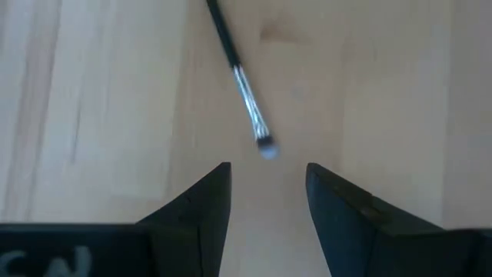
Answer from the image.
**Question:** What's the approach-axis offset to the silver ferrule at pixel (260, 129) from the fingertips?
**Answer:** 2.9 cm or so.

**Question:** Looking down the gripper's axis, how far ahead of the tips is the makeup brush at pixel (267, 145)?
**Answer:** 2.5 cm ahead.

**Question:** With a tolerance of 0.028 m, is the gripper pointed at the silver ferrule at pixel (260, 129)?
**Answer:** Yes

